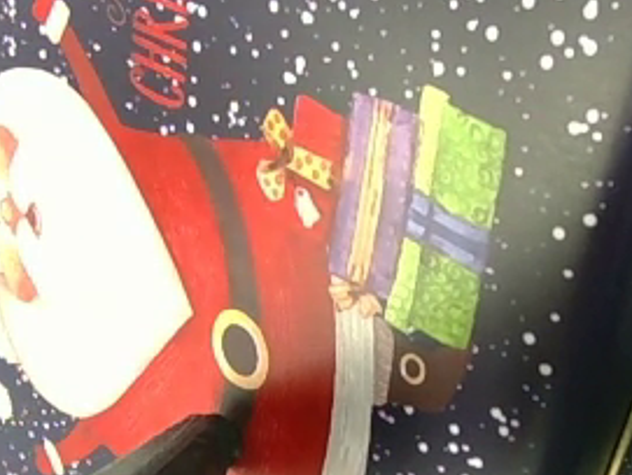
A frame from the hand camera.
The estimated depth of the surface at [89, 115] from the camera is 0.16 meters.
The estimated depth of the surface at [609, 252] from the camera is 0.10 meters.
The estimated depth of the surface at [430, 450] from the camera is 0.12 meters.
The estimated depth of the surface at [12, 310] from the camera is 0.19 meters.
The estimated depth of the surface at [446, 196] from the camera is 0.11 meters.
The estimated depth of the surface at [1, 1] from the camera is 0.17 meters.
